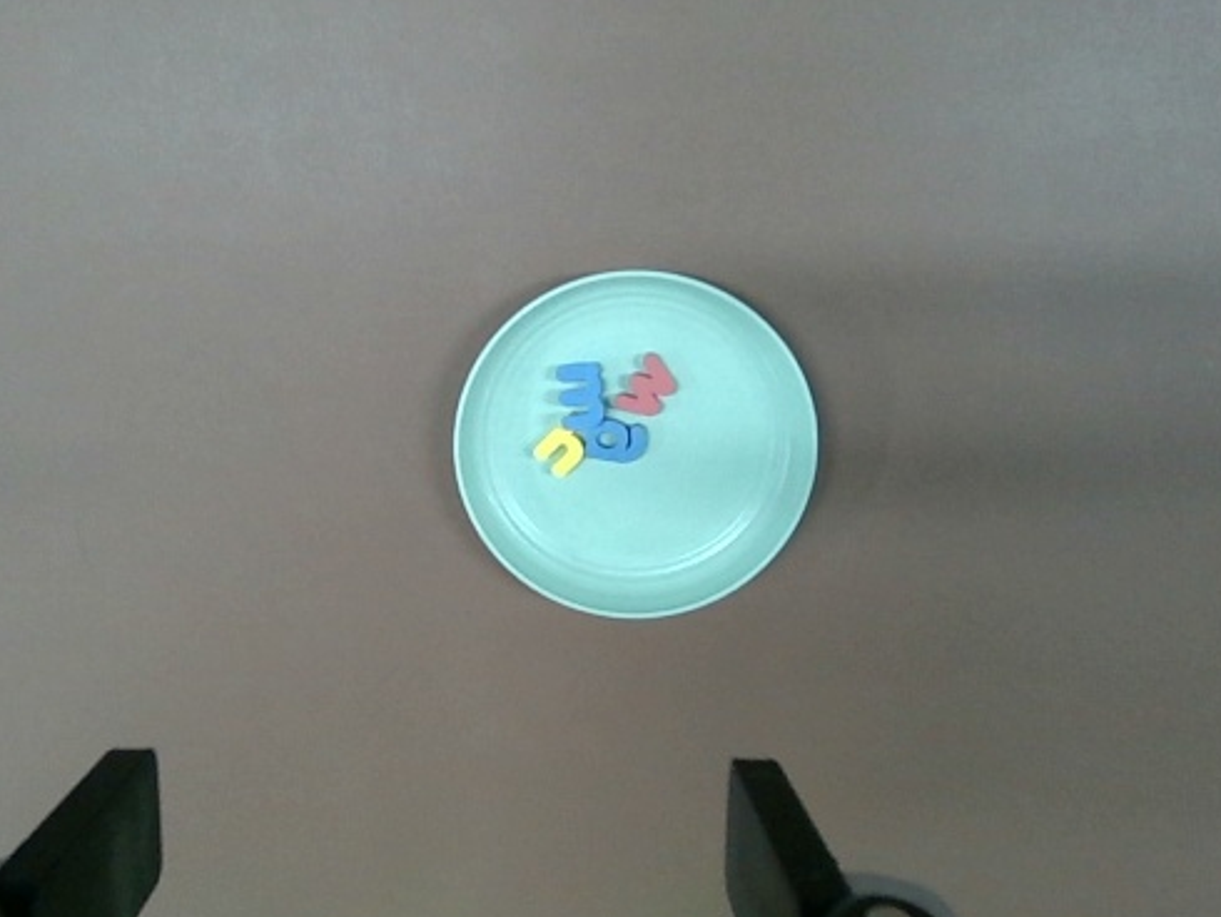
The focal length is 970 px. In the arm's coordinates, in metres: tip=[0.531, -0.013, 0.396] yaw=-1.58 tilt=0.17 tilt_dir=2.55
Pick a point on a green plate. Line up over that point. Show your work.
Green plate: pixel (651, 536)
Where the gripper would land: (552, 392)
Offset right in the picture ≈ 0.057 m
Offset up in the picture ≈ -0.085 m
Picture right, in the arm's axes = (cos(yaw), sin(yaw)) = (cos(-1.58), sin(-1.58)) = (-0.009, -1.000)
Picture up, in the arm's axes = (-sin(yaw), cos(yaw)) = (1.000, -0.009)
Move = offset right × picture right + offset up × picture up = 0.057 × (-0.009, -1.000) + (-0.085) × (1.000, -0.009) = (-0.086, -0.056) m
Target = tip + move = (0.531, -0.013) + (-0.086, -0.056) = (0.445, -0.069) m
Length of the move = √((-0.086)² + (-0.056)²) = 0.103 m
Already lined up (within 0.02 m)? 0.103 ≥ 0.02, so no
